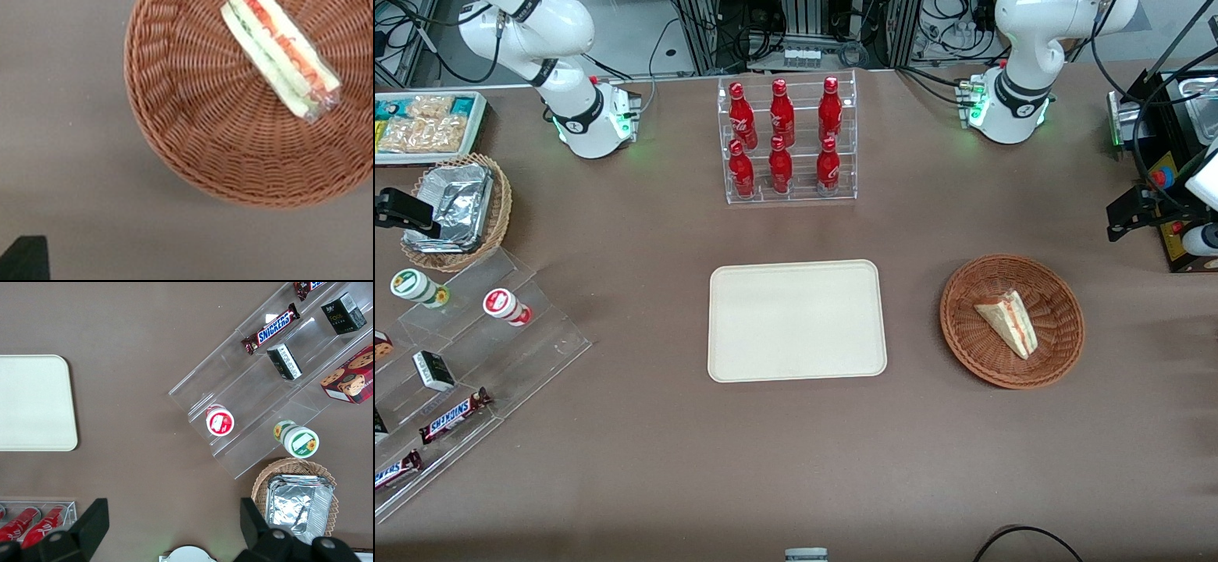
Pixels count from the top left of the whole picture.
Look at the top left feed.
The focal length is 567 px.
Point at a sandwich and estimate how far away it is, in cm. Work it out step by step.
Position in the image: (279, 48)
Edges: (259, 68), (302, 33)
Size in pixels = √((302 - 259)² + (68 - 33)²) = 55 px
Real size ≈ 4.9 cm
Depth = focal length × real size / size in pixels = 567 × 4.9 / 55 = 50.5 cm
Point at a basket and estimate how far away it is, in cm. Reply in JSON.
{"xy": [185, 130], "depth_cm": 58.7}
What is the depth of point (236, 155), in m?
0.600
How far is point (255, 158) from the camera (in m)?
0.602
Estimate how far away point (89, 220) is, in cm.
63.0
